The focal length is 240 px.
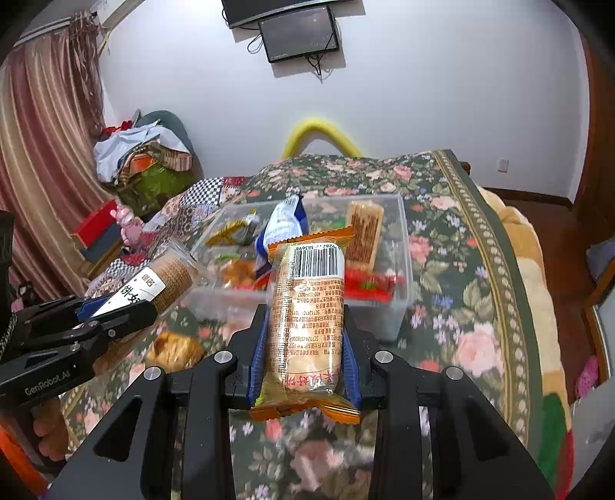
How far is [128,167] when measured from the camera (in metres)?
1.130

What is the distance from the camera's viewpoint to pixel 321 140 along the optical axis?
1.331 m

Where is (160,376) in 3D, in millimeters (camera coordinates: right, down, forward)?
(-47, 41, 62)

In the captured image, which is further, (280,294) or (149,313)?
(149,313)

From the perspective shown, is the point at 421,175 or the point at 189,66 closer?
the point at 421,175

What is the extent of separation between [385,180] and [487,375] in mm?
438

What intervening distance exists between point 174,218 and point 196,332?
2.821 feet

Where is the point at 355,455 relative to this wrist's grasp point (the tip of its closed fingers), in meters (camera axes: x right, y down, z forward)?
(0.044, 0.127, 0.010)

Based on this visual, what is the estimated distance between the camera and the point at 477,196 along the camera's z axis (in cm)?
34.5

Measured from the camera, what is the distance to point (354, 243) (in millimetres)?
247

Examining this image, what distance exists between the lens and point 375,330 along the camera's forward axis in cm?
20.7

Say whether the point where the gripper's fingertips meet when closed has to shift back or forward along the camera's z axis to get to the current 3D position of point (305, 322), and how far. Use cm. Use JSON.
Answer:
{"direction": "back", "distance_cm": 3.2}

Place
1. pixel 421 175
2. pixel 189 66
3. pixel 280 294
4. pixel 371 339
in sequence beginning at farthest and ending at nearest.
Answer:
pixel 189 66 → pixel 421 175 → pixel 280 294 → pixel 371 339

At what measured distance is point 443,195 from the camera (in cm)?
38.0

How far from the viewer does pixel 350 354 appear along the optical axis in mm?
82

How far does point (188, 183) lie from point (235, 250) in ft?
5.046

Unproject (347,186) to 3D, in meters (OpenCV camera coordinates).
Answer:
(0.105, -0.155, 0.513)

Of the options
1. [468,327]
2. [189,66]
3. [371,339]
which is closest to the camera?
[371,339]

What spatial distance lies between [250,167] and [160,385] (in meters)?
1.665

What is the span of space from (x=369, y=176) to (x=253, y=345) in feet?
1.689

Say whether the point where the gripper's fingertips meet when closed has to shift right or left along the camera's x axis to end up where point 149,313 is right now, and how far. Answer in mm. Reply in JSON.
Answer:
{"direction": "left", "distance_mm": 103}

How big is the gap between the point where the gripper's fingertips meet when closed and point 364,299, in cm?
6.8

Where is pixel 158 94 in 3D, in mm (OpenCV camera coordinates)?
(-1048, -1190, 1223)

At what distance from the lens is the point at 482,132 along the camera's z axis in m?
0.989

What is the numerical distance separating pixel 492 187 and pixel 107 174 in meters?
2.670

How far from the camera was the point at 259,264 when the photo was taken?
27.0cm

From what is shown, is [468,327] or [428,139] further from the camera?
[428,139]
